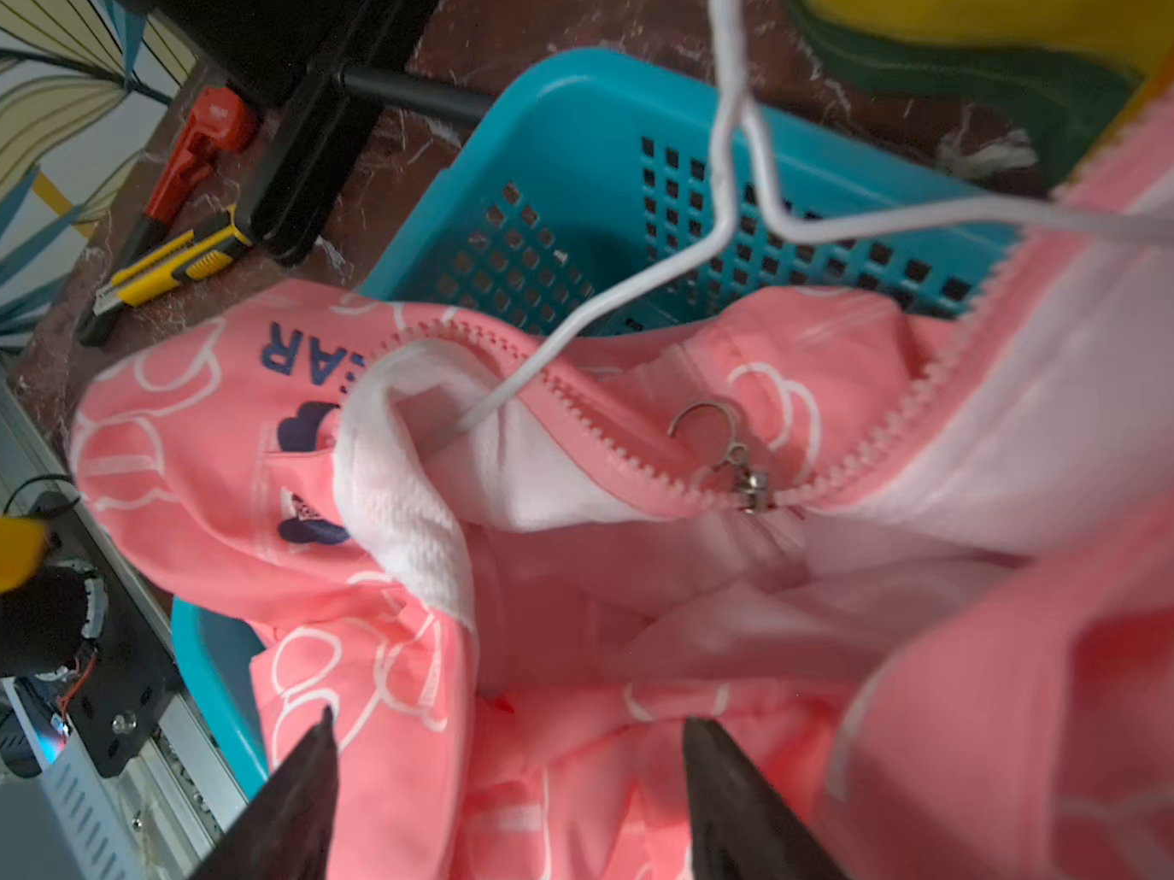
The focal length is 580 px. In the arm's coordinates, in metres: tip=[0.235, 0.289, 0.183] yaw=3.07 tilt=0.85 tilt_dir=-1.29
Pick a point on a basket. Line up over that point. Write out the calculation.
Basket: at (571, 137)
Going straight down, the gripper lands at: (581, 713)
Gap right in the picture ≈ -0.006 m
Gap up in the picture ≈ 0.186 m
Picture right, in the arm's axes = (cos(yaw), sin(yaw)) = (cos(3.07), sin(3.07)) = (-0.997, 0.072)
Picture up, in the arm's axes = (-sin(yaw), cos(yaw)) = (-0.072, -0.997)
Move = gap right × picture right + gap up × picture up = -0.006 × (-0.997, 0.072) + 0.186 × (-0.072, -0.997) = (-0.007, -0.186) m
Target = tip + move = (0.235, 0.289) + (-0.007, -0.186) = (0.228, 0.103) m
Length of the move = √((-0.007)² + (-0.186)²) = 0.186 m
Lined up to begin with (within 0.02 m)? 0.186 ≥ 0.02, so no
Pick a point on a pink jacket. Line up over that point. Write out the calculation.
Pink jacket: at (680, 627)
Going straight down, the gripper lands at: (581, 713)
Gap right in the picture ≈ 0.020 m
Gap up in the picture ≈ 0.017 m
Picture right, in the arm's axes = (cos(yaw), sin(yaw)) = (cos(3.07), sin(3.07)) = (-0.997, 0.072)
Picture up, in the arm's axes = (-sin(yaw), cos(yaw)) = (-0.072, -0.997)
Move = gap right × picture right + gap up × picture up = 0.020 × (-0.997, 0.072) + 0.017 × (-0.072, -0.997) = (-0.021, -0.016) m
Target = tip + move = (0.235, 0.289) + (-0.021, -0.016) = (0.214, 0.273) m
Length of the move = √((-0.021)² + (-0.016)²) = 0.026 m
Lined up to begin with (within 0.02 m)? 0.026 ≥ 0.02, so no
